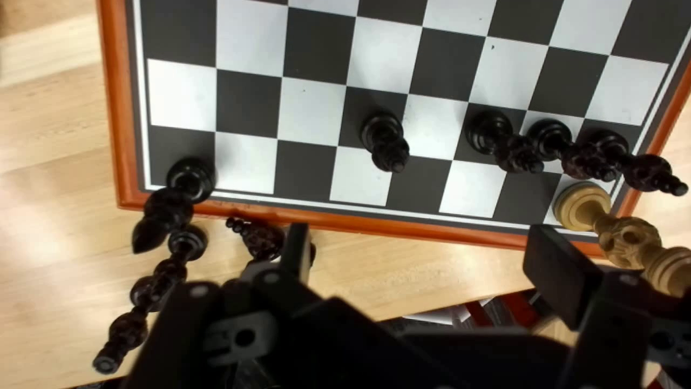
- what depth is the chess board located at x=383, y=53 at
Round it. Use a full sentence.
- The z-distance from the camera to the chess board located at x=383, y=53 is 24 cm.
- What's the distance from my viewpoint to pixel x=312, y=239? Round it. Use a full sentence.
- Pixel x=312, y=239 has a depth from the camera of 31 cm.
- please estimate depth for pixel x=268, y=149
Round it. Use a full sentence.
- The camera is separated from pixel x=268, y=149 by 26 cm.
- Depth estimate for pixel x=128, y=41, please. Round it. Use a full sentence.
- The picture puts pixel x=128, y=41 at a depth of 23 cm.
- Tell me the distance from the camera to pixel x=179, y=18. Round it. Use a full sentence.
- Pixel x=179, y=18 appears at a camera distance of 23 cm.
